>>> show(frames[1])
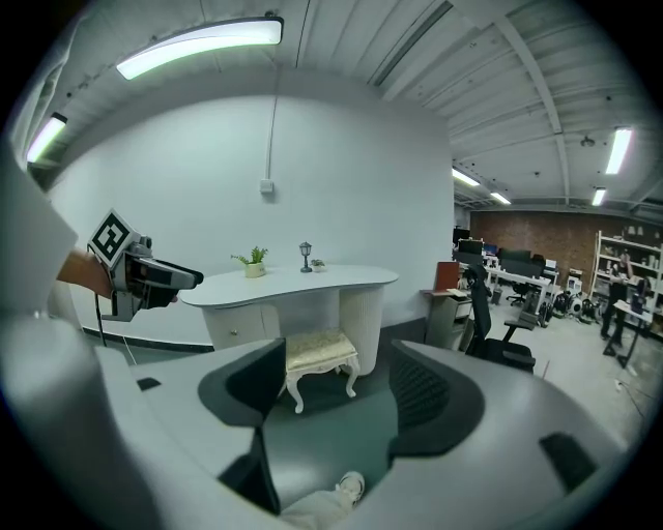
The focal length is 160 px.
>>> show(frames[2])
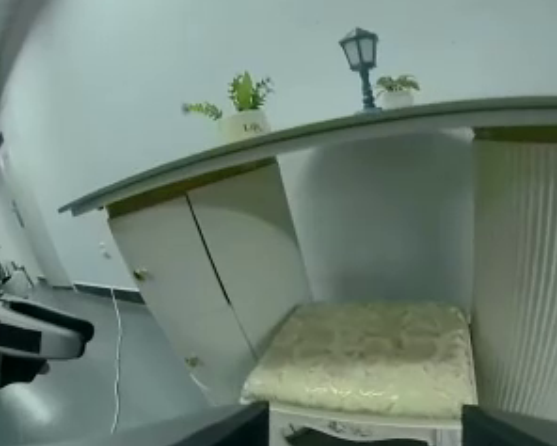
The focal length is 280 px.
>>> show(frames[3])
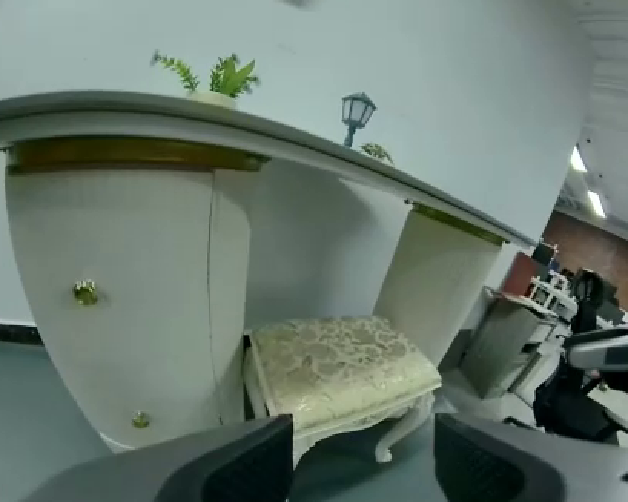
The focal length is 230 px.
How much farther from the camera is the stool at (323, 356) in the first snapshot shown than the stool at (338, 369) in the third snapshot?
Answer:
13.2 inches
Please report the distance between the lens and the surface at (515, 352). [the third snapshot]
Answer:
40.3 inches
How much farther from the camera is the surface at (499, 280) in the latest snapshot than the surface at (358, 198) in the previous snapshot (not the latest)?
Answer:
17.6 inches
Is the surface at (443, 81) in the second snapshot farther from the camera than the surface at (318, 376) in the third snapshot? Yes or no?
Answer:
yes
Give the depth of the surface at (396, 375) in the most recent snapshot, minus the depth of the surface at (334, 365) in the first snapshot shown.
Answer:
-13.9 inches
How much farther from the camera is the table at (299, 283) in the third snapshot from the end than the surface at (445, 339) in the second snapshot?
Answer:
16.0 inches
